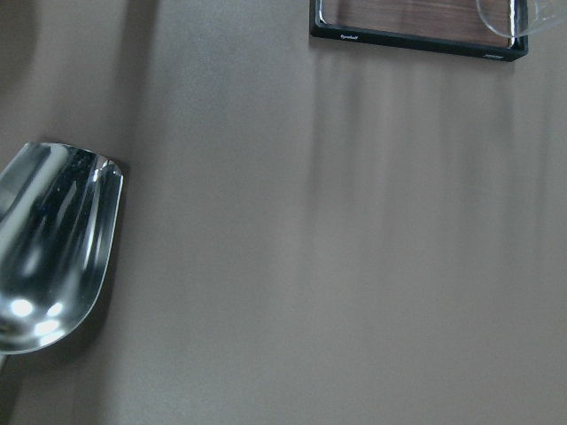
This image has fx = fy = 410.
Operator: Straight-line distance, the surface at column 74, row 274 to the surface at column 458, row 154 in mm? No need to be exact.
Robot: 339
Operator: Could you tell me how far apart the surface at column 47, row 243 and the surface at column 409, row 211 really are in mm? No need to be exact.
Robot: 291
Operator: Depth to the surface at column 545, row 367, please. (in mm) No need to be exact.
Robot: 387
